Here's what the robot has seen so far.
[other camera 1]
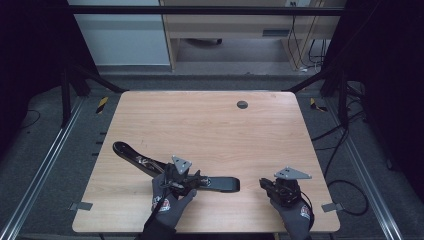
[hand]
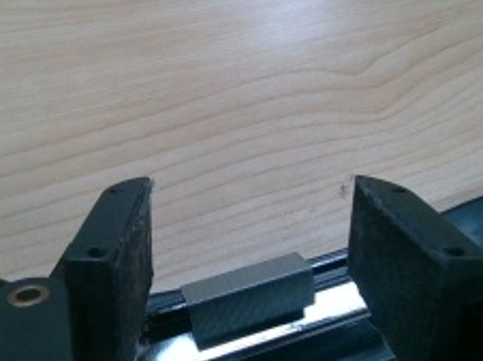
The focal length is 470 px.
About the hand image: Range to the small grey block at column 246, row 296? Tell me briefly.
Somewhere near 4.7 inches.
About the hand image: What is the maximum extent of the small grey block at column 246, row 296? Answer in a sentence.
I'd guess 1.3 inches.
